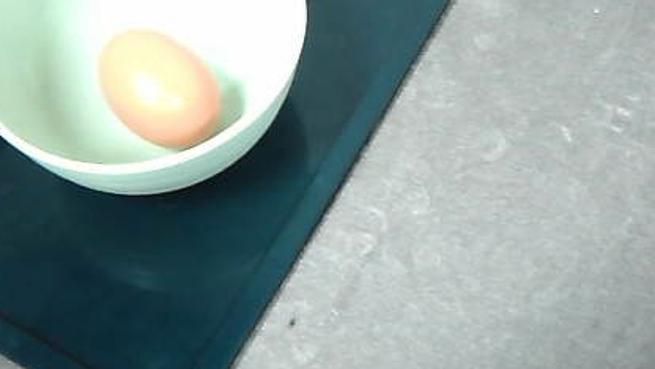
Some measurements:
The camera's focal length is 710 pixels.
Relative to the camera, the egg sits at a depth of 11 inches.
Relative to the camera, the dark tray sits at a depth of 12 inches.
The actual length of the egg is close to 2 inches.
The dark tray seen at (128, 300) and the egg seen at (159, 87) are 3 inches apart.
